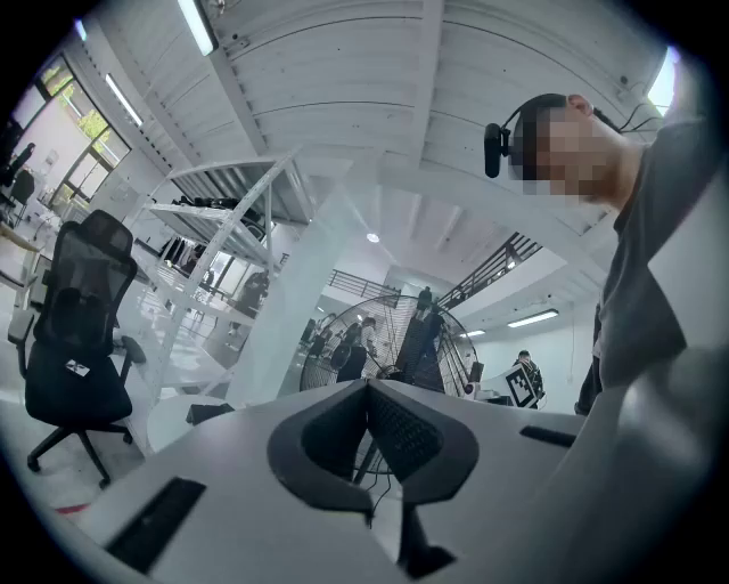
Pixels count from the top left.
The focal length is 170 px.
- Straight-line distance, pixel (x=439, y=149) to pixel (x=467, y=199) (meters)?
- 0.52 m
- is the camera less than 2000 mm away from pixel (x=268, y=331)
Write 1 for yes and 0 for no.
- 1
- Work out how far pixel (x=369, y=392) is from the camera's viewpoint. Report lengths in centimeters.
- 10 cm
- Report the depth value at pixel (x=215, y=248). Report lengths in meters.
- 0.58 m
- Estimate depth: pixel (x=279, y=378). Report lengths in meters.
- 0.97 m
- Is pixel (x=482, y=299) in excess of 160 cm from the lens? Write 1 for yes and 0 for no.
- 1
